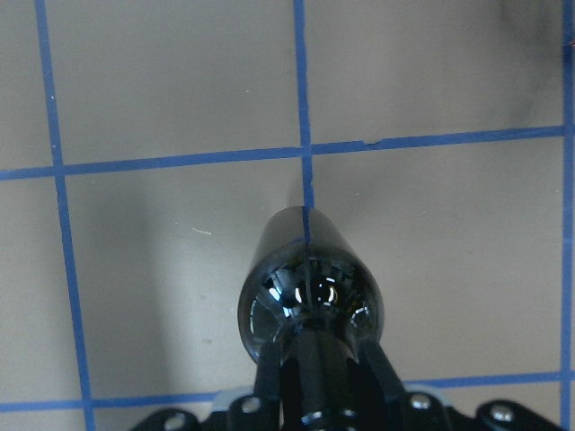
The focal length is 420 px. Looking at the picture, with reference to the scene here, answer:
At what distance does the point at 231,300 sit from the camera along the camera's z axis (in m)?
0.41

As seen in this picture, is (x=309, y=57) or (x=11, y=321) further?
(x=11, y=321)

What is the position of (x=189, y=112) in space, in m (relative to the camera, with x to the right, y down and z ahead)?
(-0.099, -0.095, 0.395)

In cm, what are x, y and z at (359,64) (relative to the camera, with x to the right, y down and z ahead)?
(6.2, -13.8, 38.5)

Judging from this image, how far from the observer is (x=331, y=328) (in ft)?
0.54

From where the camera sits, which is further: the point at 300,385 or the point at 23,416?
the point at 23,416

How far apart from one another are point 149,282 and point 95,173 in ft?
0.39

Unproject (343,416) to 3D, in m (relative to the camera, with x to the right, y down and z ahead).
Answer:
(0.014, 0.055, 0.111)

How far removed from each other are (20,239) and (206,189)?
7.68 inches

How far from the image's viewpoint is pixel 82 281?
0.42m

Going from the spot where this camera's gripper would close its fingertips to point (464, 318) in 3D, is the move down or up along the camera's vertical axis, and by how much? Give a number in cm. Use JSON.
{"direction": "down", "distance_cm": 4.4}

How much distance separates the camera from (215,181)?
1.315 feet

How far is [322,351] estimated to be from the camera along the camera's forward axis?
143mm

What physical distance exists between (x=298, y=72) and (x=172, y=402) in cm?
35.3

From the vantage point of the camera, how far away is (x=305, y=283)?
0.604 feet

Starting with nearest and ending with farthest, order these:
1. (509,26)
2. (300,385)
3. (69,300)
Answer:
(300,385), (509,26), (69,300)

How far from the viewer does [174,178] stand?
402 millimetres

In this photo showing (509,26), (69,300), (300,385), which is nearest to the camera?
(300,385)

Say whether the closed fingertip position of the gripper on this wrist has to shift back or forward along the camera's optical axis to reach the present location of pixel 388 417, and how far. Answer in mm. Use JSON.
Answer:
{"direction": "back", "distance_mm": 52}

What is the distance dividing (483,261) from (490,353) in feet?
0.31

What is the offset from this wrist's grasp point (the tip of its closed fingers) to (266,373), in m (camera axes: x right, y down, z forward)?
(-0.019, -0.009, -0.028)

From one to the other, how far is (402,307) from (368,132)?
0.570 feet

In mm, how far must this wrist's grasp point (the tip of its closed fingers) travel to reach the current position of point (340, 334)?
15

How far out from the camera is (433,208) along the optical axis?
0.40 m

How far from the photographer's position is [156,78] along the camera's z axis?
0.39m

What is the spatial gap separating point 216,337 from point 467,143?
1.013 feet

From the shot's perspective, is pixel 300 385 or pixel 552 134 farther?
pixel 552 134
